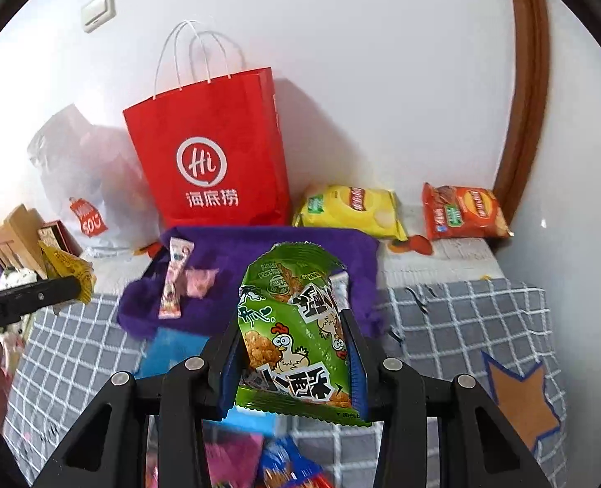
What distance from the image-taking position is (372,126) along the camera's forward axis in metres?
0.398

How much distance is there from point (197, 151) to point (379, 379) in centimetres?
36.2

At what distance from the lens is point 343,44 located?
0.302 m

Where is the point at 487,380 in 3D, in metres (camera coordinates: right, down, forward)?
(0.226, 0.160, 0.211)

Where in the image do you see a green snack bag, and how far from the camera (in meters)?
(295,333), 0.085 meters

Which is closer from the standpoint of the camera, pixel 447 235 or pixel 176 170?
pixel 176 170

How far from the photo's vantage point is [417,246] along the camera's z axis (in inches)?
15.83

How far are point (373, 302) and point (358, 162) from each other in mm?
276

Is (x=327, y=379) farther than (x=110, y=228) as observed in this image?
No

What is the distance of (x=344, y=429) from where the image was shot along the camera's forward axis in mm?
204

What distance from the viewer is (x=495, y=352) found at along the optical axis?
0.770 ft

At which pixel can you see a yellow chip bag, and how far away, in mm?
(351, 209), 415 mm

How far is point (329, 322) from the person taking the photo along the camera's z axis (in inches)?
3.63

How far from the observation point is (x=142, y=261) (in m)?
0.418

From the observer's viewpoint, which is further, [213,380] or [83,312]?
[83,312]

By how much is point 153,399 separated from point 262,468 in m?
0.189

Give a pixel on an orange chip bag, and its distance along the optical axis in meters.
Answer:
[462,212], 0.398 meters

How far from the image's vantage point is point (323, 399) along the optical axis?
81 millimetres

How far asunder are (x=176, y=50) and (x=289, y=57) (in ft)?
0.636

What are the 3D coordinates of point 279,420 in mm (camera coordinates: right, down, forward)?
(-17, 155, 185)
